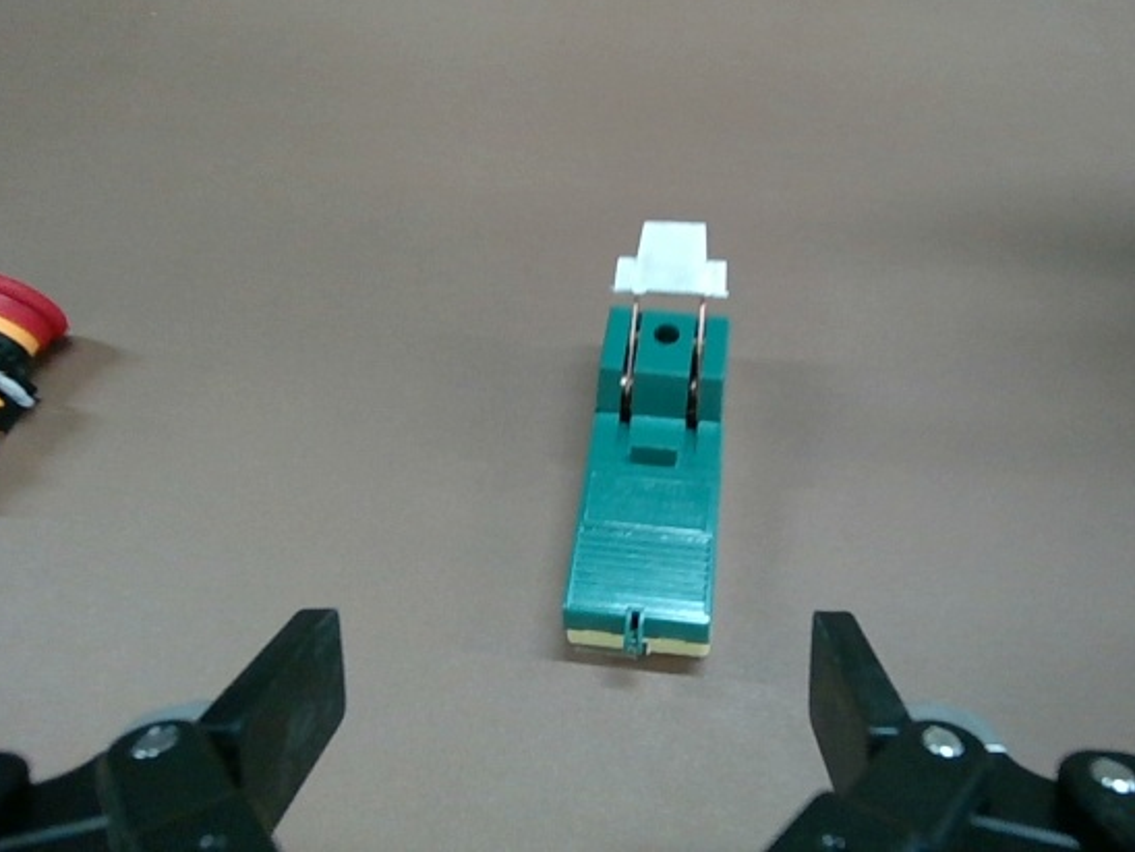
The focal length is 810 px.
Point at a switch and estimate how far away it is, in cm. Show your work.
Position in the image: (653, 477)
Edges: (636, 656), (662, 223)
Apparent size = √((662 - 636)² + (656 - 223)²) = 434 px
Real size ≈ 14.0 cm
Distance from the camera = focal length · real size / apparent size = 810 · 14.0 / 434 = 26.1 cm
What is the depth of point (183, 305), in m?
0.335
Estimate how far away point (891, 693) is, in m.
0.120
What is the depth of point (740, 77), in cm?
43.5
